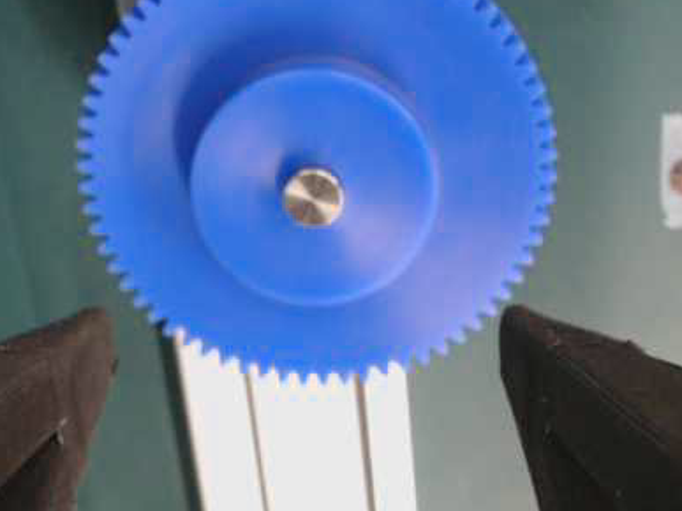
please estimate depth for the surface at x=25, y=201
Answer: Approx. 0.322 metres
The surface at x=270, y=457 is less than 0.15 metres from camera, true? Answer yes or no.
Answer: No
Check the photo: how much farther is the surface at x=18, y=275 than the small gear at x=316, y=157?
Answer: Approx. 0.160 metres
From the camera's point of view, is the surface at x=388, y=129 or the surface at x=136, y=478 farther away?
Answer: The surface at x=136, y=478
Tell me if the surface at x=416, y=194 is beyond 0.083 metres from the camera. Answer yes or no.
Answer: Yes
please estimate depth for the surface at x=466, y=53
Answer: Approx. 0.179 metres
